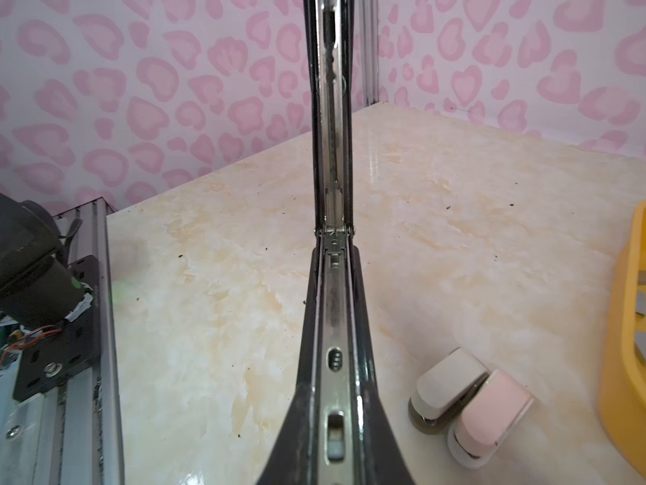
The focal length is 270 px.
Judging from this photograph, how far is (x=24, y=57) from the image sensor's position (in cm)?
44.9

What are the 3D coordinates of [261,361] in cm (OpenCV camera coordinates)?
(-5.9, 10.7, 26.3)

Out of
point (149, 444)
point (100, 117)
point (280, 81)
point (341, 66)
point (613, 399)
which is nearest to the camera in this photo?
point (341, 66)

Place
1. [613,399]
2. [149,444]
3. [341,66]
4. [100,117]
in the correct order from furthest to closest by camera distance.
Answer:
[100,117] → [149,444] → [613,399] → [341,66]

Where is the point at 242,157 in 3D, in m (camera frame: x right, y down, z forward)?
(-0.207, -0.206, 0.707)

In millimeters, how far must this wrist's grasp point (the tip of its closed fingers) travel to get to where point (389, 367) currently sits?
162

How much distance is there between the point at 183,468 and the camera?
21.2cm

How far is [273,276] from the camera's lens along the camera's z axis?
34.1 cm

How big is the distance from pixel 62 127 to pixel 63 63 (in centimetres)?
10.1

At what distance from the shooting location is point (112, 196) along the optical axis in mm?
594

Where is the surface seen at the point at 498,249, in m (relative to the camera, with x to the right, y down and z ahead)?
(0.206, 0.008, 0.310)

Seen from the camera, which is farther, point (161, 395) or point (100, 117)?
point (100, 117)

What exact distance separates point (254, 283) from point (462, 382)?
0.240m

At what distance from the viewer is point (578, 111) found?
44.9 centimetres

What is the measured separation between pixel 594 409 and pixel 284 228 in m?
0.360

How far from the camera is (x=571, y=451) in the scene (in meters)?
0.177

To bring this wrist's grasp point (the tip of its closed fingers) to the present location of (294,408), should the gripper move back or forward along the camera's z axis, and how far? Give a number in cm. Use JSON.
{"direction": "back", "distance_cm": 2.0}

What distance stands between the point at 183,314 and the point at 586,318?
40.9 cm

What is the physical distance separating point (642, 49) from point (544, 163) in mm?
177

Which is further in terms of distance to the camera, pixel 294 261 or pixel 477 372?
pixel 294 261

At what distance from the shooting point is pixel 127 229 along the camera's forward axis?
1.564ft

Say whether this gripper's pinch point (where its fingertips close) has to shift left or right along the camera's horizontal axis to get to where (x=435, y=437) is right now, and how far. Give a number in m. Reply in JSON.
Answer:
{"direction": "right", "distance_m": 0.080}

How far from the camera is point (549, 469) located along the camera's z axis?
0.566ft

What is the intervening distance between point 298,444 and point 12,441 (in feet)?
1.130

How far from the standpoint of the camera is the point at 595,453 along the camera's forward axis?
174mm

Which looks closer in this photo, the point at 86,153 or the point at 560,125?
the point at 560,125

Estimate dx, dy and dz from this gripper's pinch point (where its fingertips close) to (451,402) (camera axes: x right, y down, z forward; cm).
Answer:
(8.4, 5.0, 8.4)
